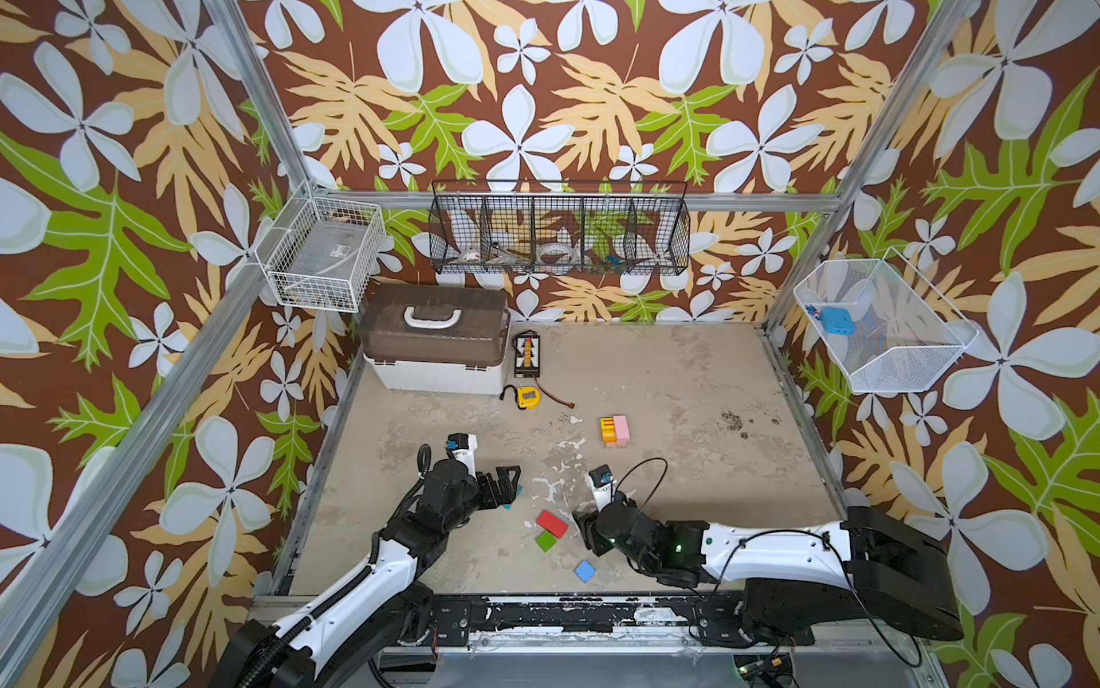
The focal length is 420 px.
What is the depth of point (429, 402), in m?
1.060
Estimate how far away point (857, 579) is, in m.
0.430
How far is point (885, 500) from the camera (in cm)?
83.9
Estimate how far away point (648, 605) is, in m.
0.786
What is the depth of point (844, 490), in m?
0.971
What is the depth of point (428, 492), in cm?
64.3
